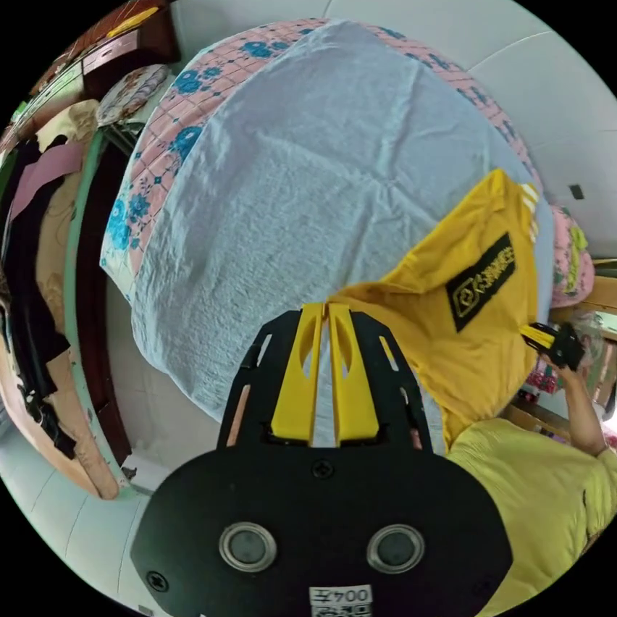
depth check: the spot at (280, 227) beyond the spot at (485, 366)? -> No.
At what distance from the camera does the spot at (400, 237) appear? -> 33.9 cm.
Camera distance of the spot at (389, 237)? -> 33.5 cm.
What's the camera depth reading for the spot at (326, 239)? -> 31.5 cm.
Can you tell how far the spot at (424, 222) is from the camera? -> 34.3 cm.
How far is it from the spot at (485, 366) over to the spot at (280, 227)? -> 63.7 cm.
